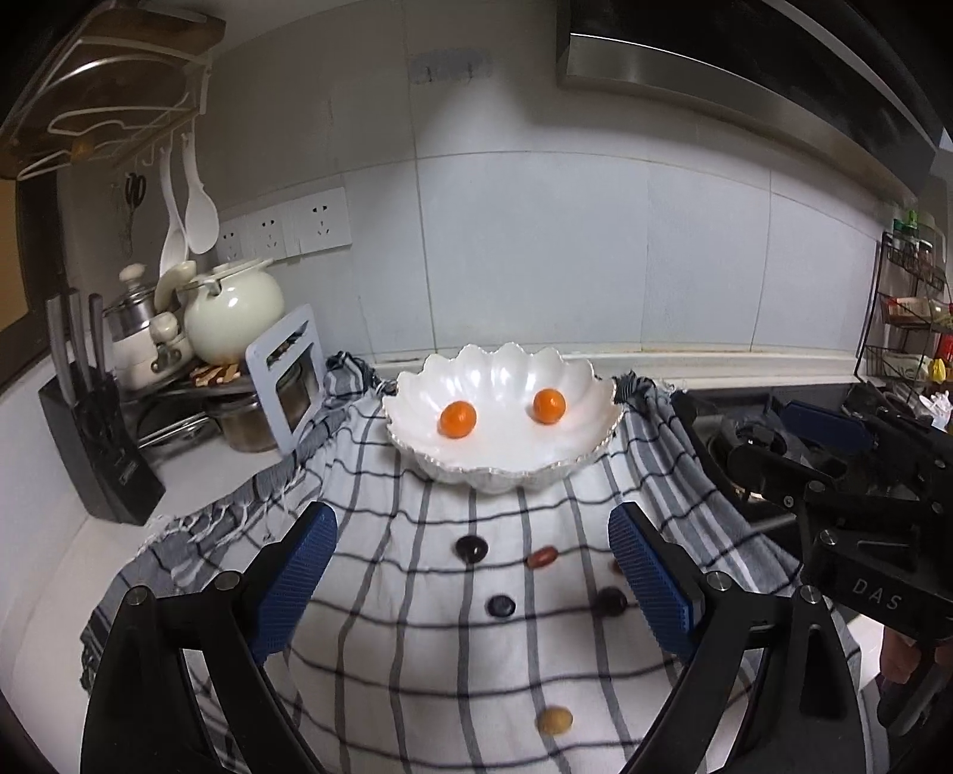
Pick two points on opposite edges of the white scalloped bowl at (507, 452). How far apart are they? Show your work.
Actual span ≈ 26.7 cm
Opposite edges: (388, 423), (622, 413)
Span in the image = √((622 - 388)² + (423 - 413)²) = 234 px
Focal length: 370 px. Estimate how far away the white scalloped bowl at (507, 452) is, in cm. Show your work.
Depth = focal length × actual span / span in the image = 370 × 26.7 / 234 = 42.2 cm
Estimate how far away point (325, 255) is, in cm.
49.3
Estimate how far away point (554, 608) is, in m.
0.27
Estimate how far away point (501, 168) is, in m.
0.42
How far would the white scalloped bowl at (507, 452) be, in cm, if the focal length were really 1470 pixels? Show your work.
Depth = focal length × actual span / span in the image = 1470 × 26.7 / 234 = 167.7 cm
